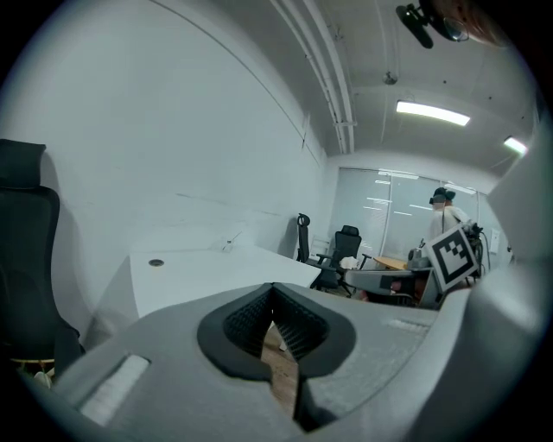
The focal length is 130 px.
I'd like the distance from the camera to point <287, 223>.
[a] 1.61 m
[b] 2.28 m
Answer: [a] 1.61 m
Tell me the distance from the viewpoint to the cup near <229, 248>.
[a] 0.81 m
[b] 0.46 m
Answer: [a] 0.81 m
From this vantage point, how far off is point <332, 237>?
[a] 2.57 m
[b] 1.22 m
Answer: [a] 2.57 m
